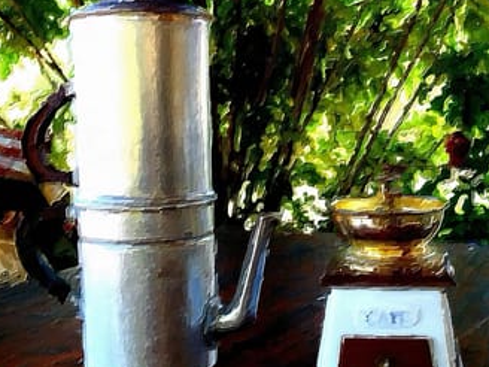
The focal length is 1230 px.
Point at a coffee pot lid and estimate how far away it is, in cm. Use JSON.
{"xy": [139, 2], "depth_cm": 87.8}
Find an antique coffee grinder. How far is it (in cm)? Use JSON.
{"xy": [389, 305], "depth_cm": 89.6}
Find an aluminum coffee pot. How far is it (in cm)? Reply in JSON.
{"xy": [149, 194], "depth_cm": 89.5}
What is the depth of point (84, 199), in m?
0.905
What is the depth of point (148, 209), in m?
0.893
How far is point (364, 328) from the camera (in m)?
0.898
